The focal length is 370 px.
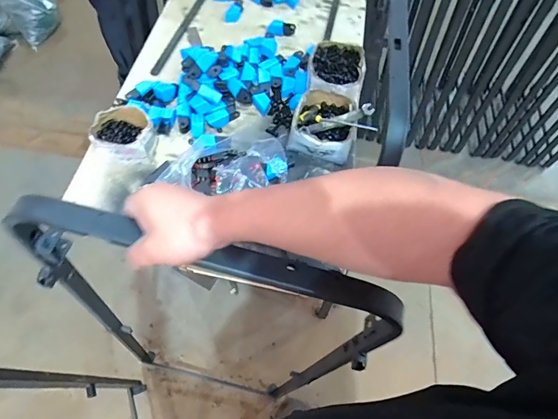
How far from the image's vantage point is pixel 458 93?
8.218 feet

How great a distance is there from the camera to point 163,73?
1015 millimetres

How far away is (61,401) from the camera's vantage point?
1.243 m

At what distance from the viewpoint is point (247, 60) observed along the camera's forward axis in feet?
3.410

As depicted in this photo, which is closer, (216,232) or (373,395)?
(216,232)

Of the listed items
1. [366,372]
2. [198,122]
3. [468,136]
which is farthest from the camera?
[468,136]

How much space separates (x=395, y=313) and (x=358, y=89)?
0.730 m

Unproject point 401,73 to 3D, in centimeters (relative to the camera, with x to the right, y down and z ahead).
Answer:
(18.8, -20.9, 56.3)

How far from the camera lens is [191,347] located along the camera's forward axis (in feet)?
4.564

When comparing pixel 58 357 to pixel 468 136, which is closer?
pixel 58 357

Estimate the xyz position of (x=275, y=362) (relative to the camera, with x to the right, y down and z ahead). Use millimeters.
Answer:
(-12, 575, 1381)

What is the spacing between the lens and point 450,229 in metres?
0.300

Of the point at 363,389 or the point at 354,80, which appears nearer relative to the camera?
the point at 354,80

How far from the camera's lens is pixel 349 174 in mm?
335

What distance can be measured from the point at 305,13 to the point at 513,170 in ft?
4.857

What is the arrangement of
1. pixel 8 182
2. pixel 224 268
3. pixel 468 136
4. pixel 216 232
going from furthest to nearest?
pixel 468 136 > pixel 8 182 > pixel 224 268 > pixel 216 232

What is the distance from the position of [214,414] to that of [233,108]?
1029 mm

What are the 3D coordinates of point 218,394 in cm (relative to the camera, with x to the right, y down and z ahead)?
(-21.3, 64.8, 129.1)

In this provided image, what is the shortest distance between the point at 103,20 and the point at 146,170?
1.378 metres

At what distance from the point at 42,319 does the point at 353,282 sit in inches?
56.24

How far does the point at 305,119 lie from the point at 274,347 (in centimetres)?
90.0

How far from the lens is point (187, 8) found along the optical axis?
1236 mm

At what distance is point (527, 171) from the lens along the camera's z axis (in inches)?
78.07
